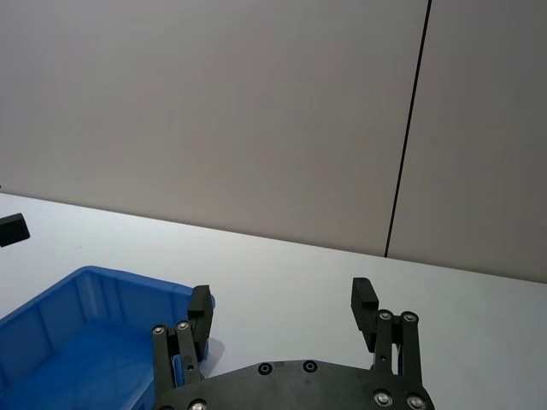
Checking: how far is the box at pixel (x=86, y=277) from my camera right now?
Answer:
39.6 cm
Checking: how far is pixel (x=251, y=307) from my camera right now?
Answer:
45.1 cm
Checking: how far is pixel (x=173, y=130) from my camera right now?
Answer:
60.7 cm
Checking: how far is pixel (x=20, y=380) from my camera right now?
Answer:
33.0 cm
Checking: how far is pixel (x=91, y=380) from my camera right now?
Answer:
33.6 cm
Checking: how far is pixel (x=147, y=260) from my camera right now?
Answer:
54.6 cm
